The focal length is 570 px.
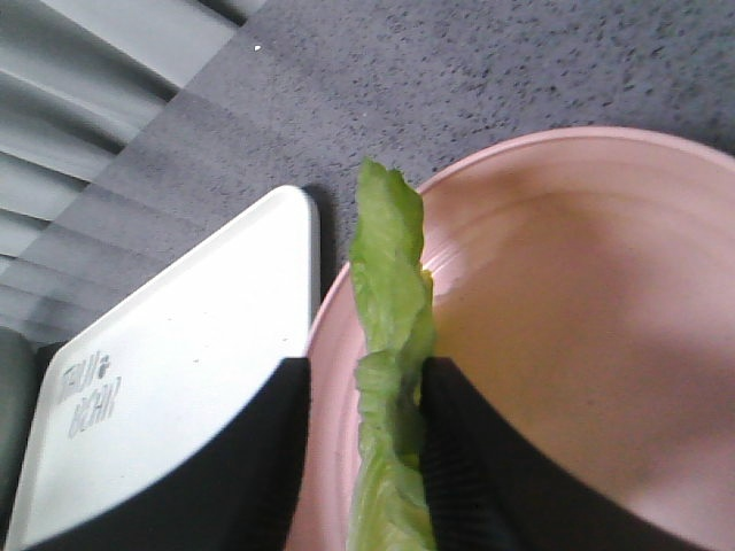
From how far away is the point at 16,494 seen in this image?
52.5 cm

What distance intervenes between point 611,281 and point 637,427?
1.72 inches

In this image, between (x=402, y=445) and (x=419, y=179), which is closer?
(x=402, y=445)

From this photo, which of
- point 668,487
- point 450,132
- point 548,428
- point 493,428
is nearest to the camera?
point 493,428

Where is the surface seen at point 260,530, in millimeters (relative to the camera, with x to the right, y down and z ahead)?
(-13, 32, 68)

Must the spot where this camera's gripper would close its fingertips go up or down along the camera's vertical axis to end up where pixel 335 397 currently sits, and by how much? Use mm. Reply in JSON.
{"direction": "down", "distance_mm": 29}

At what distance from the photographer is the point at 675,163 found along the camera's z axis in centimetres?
15.9

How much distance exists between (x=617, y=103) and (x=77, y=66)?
0.502 meters

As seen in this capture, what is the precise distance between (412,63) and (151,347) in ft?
0.881

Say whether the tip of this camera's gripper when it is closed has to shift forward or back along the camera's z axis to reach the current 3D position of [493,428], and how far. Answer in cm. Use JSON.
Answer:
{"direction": "back", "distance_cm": 3.2}

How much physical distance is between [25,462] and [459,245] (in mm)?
465

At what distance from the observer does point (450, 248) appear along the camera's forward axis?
223 millimetres

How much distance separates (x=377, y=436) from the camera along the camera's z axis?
0.130 meters

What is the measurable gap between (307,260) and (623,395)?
0.555ft

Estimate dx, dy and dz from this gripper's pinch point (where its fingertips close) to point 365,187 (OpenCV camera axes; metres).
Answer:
(-0.001, -0.051, 0.052)

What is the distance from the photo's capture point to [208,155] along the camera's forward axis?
1.526 feet

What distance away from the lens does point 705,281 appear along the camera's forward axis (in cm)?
15.8

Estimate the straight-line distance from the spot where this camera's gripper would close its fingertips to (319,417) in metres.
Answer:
0.124

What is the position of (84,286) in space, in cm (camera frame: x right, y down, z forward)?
(-28.9, 3.0, 58.5)

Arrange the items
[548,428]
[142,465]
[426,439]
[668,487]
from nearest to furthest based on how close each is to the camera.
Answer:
[426,439] < [668,487] < [548,428] < [142,465]

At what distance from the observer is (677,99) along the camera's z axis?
18.3cm

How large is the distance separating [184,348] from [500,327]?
0.789ft

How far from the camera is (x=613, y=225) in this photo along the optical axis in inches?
7.08

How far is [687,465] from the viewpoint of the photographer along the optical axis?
150 millimetres

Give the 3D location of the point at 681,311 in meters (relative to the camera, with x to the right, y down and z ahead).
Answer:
(0.088, 0.015, 0.162)

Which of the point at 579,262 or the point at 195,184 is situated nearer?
the point at 579,262
